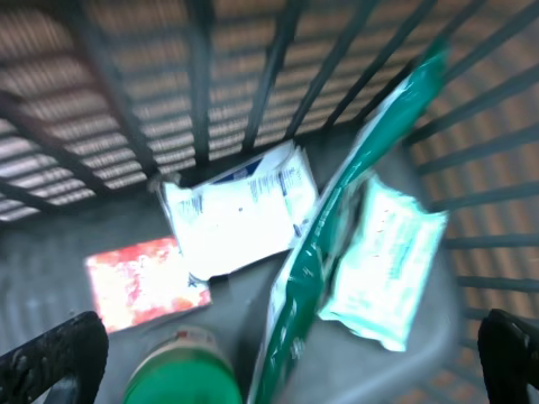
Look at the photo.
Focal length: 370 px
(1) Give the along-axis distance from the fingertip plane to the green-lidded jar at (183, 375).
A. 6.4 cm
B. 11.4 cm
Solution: A
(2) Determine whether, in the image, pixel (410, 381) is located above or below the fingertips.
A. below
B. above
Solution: A
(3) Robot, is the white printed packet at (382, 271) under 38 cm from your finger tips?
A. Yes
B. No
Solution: A
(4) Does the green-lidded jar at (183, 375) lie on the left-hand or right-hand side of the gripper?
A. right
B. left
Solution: B
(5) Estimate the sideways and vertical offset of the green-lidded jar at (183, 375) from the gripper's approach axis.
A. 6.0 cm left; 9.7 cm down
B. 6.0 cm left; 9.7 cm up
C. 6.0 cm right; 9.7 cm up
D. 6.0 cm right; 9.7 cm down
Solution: A
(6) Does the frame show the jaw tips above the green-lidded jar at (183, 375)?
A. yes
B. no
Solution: A
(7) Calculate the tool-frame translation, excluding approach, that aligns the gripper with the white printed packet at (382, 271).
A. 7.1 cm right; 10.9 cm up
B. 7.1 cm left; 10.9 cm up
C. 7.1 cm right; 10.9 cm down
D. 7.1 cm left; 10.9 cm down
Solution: C
